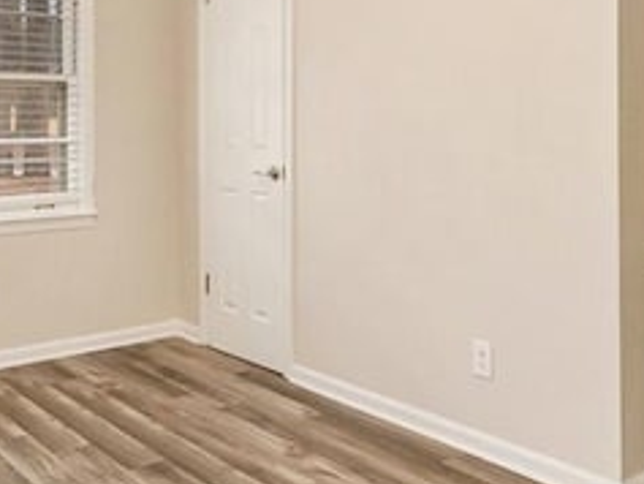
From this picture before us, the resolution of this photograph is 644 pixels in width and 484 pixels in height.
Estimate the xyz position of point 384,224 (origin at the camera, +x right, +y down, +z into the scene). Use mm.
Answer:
(250, -87, 3608)

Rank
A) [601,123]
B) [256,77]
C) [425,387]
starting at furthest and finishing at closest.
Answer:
1. [256,77]
2. [425,387]
3. [601,123]

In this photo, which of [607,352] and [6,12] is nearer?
[607,352]

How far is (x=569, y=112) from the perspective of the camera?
293 centimetres

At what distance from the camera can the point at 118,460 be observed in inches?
124

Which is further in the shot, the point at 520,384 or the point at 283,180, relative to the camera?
the point at 283,180

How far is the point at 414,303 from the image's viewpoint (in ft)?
11.6

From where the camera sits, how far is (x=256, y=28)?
4147mm

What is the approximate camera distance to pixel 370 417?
369 cm

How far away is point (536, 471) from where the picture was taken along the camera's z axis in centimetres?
315

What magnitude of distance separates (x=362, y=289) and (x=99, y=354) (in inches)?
61.9

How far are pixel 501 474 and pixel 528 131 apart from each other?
1.22m

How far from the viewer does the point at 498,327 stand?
3231mm

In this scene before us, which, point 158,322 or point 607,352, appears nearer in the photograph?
point 607,352

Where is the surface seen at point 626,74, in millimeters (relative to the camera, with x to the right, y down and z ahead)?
(977, -555, 2814)

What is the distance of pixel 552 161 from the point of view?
9.83 feet

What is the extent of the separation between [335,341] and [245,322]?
702 mm

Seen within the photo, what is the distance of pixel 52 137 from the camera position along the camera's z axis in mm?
4302

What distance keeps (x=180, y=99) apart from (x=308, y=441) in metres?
2.20

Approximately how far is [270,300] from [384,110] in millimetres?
1211

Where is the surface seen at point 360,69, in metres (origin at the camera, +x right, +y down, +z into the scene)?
(0.16, -0.76, 3.63)

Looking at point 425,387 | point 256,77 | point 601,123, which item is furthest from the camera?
point 256,77

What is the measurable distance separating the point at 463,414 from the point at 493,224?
75 centimetres
